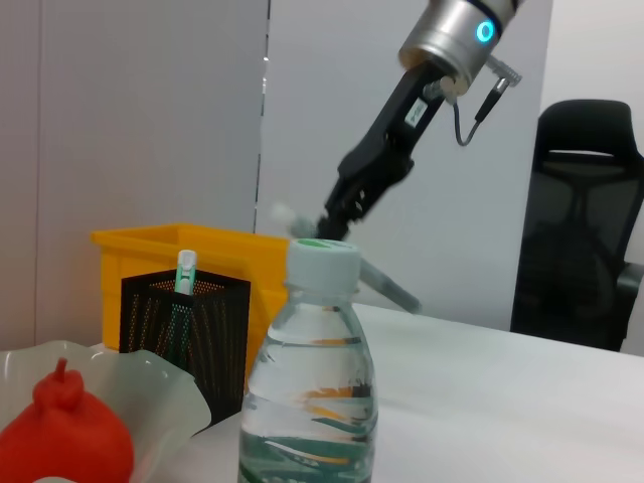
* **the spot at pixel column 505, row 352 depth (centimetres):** 72.9
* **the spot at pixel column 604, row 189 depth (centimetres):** 213.8
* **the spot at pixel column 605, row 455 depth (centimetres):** 48.5
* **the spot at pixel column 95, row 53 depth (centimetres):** 63.8
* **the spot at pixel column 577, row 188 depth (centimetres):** 217.5
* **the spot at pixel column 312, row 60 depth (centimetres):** 91.4
